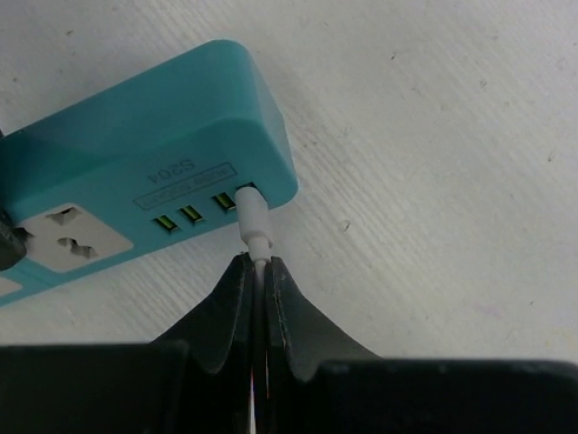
How far is it from the plug near (254,219) over to pixel (411,318)? In inches, please. A rough figure will do.
4 inches
what is distance of the socket near (159,147) to the camera
In inches, please. A rough figure will do.
5 inches
Okay, the plug near (254,219) versus pixel (319,51): which one's closer to the camera?
the plug near (254,219)
If you measured straight from pixel (312,146) to pixel (111,97) with a ruler, what would you get? In inches, please. A rough figure will do.
4 inches
Who's farther from the camera here, pixel (111,97) or pixel (411,318)?
pixel (411,318)
Depth reading at pixel (37,60)? In inches, please. A rough figure will do.
8 inches
Depth to pixel (403,258), please. In inches, please. A rough figure will do.
8 inches
So how far is the socket near (159,147) from pixel (319,51)? In inches, please. A rough figure will do.
4 inches
